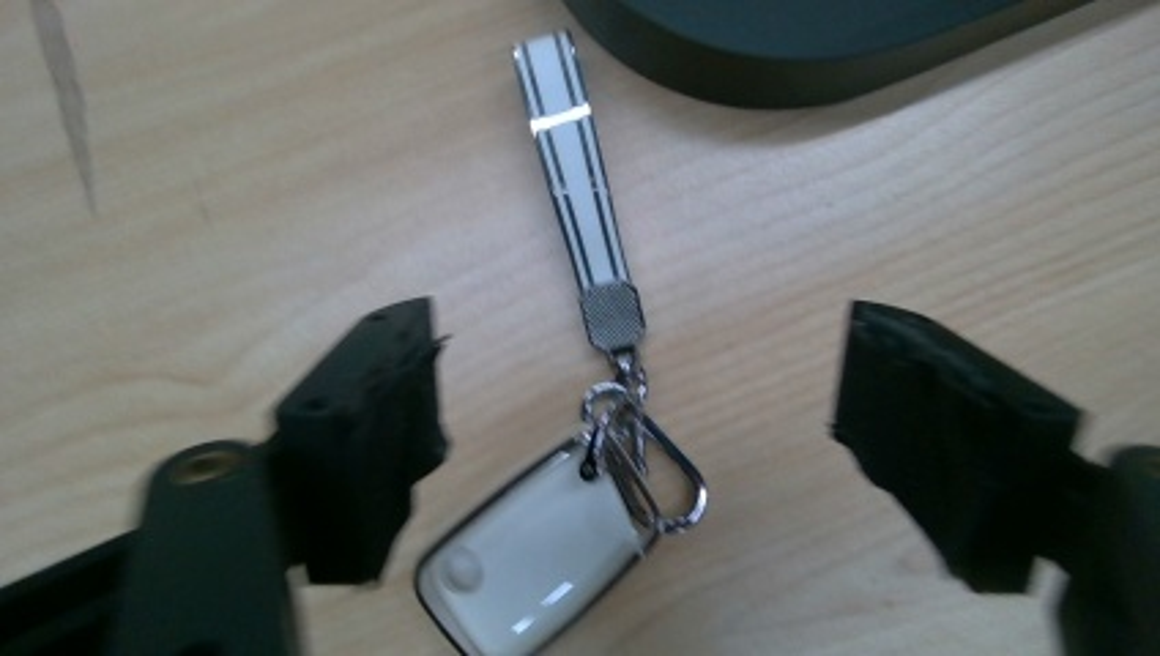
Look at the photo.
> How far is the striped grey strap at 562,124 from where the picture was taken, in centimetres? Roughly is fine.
16 cm.
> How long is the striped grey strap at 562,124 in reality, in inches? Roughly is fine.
3 in.
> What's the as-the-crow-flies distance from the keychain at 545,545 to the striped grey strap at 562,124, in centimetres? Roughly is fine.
11 cm.
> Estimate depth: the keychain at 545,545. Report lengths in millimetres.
156 mm.
